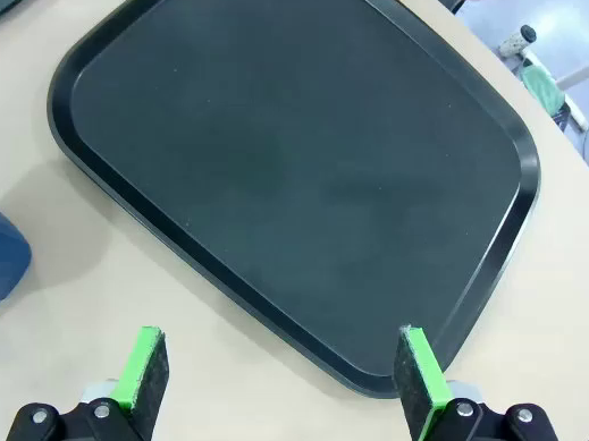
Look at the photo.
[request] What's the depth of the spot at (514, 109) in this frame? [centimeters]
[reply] Roughly 33.5 centimeters.
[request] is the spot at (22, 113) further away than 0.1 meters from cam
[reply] Yes.
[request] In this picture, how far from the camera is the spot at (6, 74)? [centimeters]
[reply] Roughly 23.6 centimeters.
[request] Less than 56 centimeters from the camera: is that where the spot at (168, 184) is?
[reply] Yes.
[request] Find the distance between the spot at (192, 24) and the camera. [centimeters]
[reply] Roughly 26.9 centimeters.
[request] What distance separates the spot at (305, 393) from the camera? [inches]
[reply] Roughly 10.1 inches.
